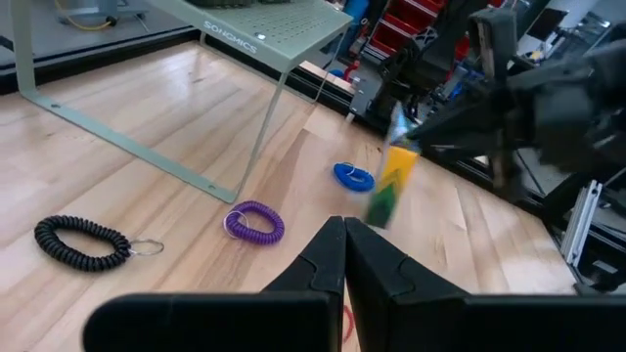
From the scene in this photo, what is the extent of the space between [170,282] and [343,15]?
0.416 meters

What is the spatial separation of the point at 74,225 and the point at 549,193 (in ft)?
2.310

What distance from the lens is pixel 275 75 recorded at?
56.6 cm

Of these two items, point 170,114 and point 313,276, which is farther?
point 170,114

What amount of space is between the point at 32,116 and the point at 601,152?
0.482m

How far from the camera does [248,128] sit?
0.417 metres

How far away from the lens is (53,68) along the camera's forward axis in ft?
1.067

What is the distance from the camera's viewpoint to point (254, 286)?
9.87 inches

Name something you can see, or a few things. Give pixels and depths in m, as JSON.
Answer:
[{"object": "riser", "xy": [236, 30], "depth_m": 0.219}]

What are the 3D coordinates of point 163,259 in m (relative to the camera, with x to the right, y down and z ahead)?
(-0.114, 0.061, 0.236)

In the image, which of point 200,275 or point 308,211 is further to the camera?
point 308,211

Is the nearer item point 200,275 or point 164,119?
point 200,275

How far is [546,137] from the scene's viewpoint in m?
0.243

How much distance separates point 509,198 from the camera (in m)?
0.315

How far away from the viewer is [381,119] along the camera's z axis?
57.0 cm

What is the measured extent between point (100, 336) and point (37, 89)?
0.390 metres

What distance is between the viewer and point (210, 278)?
0.241m

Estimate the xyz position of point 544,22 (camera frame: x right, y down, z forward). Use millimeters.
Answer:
(2307, -1583, 3160)
